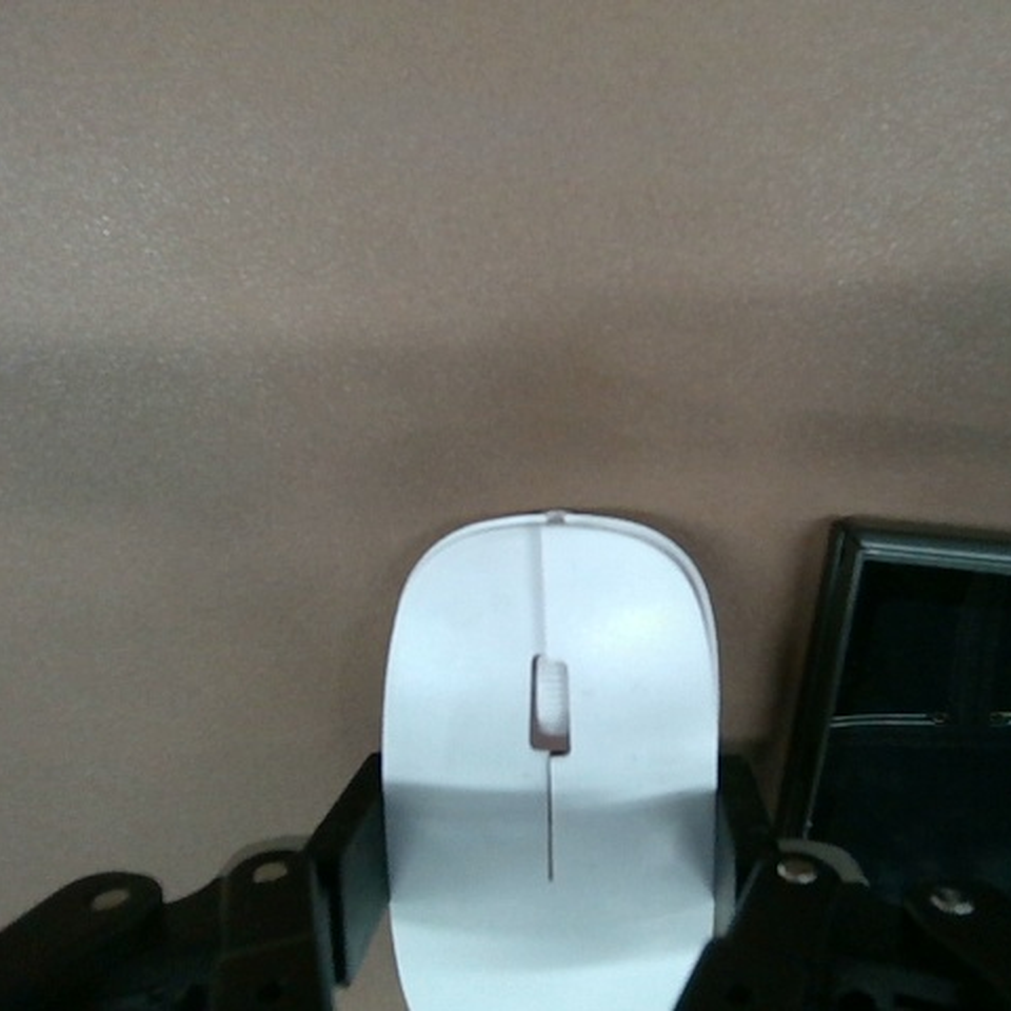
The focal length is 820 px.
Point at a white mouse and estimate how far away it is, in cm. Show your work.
Location: (550, 748)
Edges: (384, 761), (715, 761)
Size in the image = 715 - 384 = 331 px
Physical size: about 5.7 cm
Distance from the camera = focal length * physical size / size in the image = 820 * 5.7 / 331 = 14.1 cm
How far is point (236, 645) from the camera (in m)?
0.149
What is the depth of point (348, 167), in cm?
13.1
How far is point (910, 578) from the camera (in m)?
0.135
